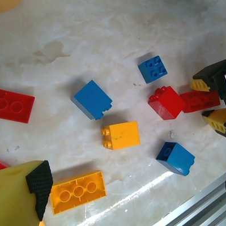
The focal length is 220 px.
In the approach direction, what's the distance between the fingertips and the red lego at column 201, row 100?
246 millimeters.
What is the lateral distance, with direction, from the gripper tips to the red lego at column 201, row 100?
100 millimeters to the right.
